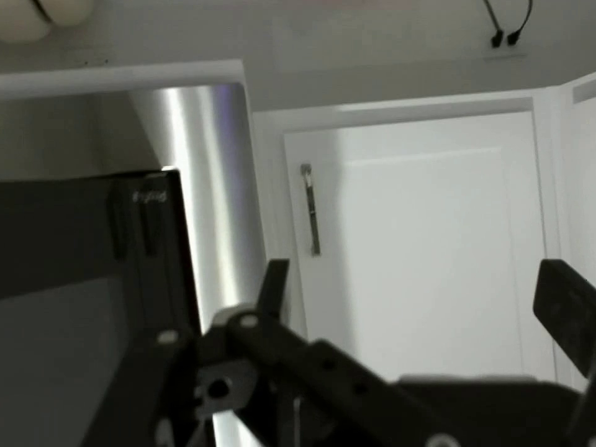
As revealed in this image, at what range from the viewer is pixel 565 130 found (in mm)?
788

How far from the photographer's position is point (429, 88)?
1131mm

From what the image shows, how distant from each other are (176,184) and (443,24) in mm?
961

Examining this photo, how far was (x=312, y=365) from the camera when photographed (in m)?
0.09

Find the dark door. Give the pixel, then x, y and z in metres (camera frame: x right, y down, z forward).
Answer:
[49, 261], at (-0.220, 0.034, 0.421)

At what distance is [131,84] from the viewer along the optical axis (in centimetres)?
45.1

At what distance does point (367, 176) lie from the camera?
75.4 centimetres

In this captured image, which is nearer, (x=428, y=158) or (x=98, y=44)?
(x=428, y=158)

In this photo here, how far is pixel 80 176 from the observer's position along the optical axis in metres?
0.44

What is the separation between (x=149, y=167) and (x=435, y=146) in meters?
0.50

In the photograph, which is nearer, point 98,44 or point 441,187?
point 441,187

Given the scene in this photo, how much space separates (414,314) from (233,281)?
421 millimetres

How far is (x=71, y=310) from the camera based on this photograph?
0.43 metres

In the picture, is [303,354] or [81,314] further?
[81,314]

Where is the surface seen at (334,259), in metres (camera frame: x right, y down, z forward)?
(0.061, 0.060, 0.752)

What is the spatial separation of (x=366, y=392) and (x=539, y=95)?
2.787ft

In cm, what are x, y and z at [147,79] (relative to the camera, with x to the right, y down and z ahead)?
(-14.6, -14.0, 45.5)

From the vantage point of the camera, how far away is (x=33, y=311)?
0.42 meters
